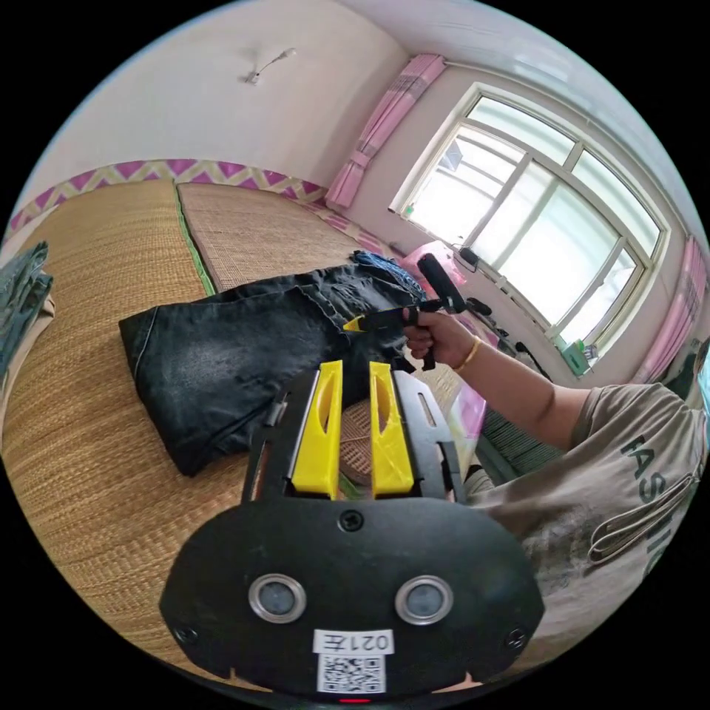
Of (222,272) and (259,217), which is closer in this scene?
(222,272)

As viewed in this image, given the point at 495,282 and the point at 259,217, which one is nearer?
the point at 259,217

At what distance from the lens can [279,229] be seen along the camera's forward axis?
34.29 inches

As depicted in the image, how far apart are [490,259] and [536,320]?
75.3 cm

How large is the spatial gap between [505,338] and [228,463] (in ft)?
7.024

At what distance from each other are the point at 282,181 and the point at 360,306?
232.3 centimetres

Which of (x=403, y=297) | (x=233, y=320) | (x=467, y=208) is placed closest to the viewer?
(x=233, y=320)

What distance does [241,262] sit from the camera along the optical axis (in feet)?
1.659

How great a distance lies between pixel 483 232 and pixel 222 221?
85.18 inches

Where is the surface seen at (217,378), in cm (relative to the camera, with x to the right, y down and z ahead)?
(-20.2, 2.5, 26.3)

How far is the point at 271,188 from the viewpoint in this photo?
1.702 meters

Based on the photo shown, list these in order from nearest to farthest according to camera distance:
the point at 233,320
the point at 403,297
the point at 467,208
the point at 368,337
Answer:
1. the point at 233,320
2. the point at 368,337
3. the point at 403,297
4. the point at 467,208

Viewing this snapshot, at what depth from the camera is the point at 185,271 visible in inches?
14.50

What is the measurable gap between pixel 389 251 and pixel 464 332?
5.683 ft

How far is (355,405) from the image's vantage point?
14.69 inches

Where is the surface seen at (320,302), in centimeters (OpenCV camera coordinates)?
(-9.2, -14.9, 50.8)

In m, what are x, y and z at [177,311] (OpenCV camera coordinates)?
(-0.322, -0.088, 0.284)

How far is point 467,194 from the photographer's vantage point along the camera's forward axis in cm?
155.1

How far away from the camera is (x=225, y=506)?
173mm

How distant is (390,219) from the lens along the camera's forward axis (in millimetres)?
1957

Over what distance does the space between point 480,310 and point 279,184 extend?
2488mm

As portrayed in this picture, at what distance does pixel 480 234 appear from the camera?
1.625 metres
